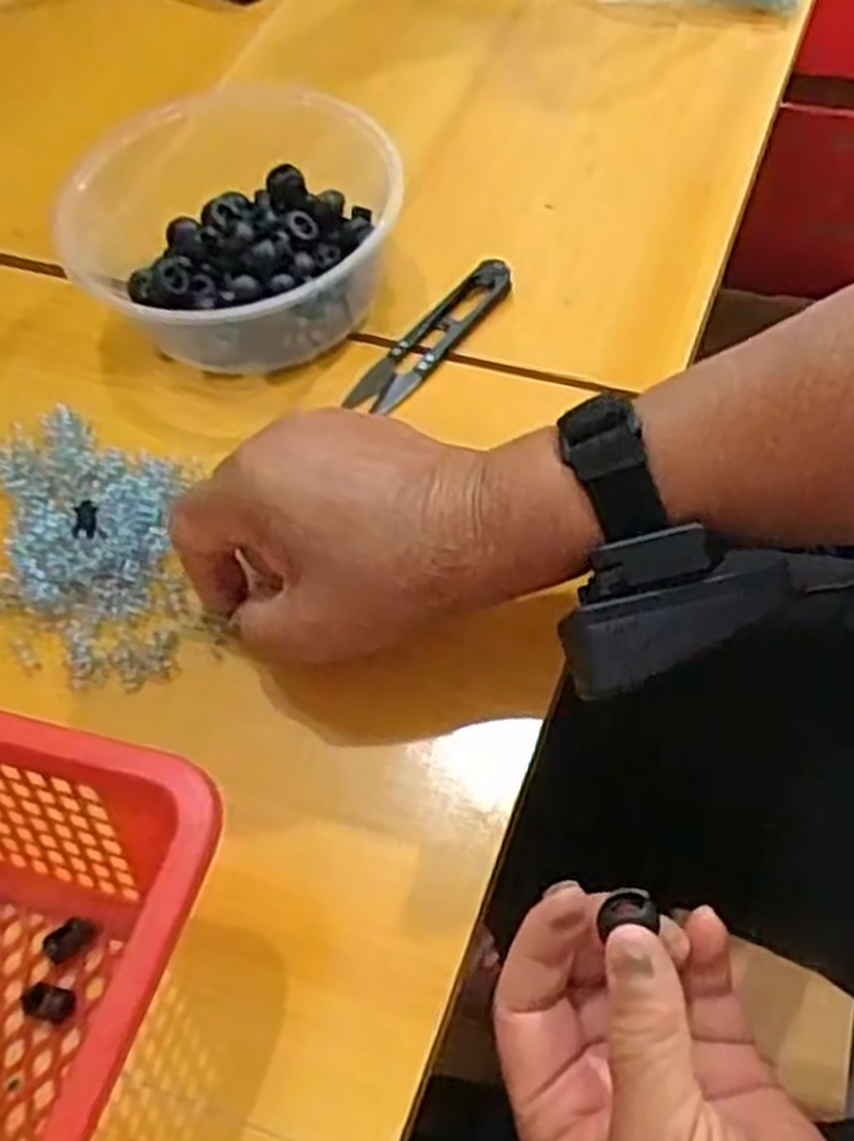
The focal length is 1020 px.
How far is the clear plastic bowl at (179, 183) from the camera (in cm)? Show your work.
Edge pixels: (53, 219), (399, 219)
True size ≈ 15.5 cm
Size in the image = 399 - 53 = 346 px
Depth = focal length * true size / size in the image = 1020 * 15.5 / 346 = 45.7 cm
